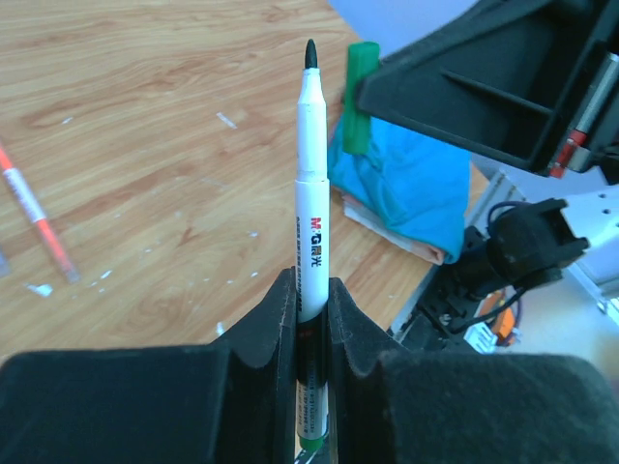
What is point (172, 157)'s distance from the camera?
374 mm

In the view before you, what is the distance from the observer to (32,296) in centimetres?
26.5

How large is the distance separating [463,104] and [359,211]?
1.015ft

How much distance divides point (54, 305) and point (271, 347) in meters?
0.26

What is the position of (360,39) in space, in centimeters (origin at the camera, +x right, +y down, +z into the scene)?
(8.1, -35.4, 67.7)

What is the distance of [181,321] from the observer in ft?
1.01

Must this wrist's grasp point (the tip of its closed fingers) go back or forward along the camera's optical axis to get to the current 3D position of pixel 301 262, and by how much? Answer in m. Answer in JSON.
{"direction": "back", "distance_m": 0.039}

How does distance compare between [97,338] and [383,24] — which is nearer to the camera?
[97,338]

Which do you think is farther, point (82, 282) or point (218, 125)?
point (218, 125)

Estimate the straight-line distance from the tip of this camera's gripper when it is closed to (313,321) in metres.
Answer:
0.04

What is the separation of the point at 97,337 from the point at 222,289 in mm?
104

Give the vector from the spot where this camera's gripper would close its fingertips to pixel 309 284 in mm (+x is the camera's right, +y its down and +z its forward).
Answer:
(-1, -4, -38)

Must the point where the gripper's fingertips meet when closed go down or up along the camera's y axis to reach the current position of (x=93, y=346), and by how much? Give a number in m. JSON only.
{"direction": "down", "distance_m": 0.062}

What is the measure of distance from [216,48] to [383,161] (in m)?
0.26

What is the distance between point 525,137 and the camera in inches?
6.16

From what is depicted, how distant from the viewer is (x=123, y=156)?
34.8cm

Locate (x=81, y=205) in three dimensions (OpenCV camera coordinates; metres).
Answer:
(-0.193, -0.025, 0.309)

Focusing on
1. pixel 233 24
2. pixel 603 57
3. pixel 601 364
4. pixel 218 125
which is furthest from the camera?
pixel 601 364

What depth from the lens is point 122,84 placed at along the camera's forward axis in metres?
0.38

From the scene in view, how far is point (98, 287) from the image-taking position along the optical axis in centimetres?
28.8

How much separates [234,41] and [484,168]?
506mm

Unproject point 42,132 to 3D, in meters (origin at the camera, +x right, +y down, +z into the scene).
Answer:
(-0.235, -0.088, 0.320)

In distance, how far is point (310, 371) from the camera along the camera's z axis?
12.0 centimetres

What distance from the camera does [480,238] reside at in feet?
1.82

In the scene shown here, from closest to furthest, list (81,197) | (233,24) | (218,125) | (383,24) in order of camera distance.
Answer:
1. (81,197)
2. (218,125)
3. (233,24)
4. (383,24)

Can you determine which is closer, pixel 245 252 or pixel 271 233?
pixel 245 252

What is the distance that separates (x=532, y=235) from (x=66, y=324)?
42.8cm
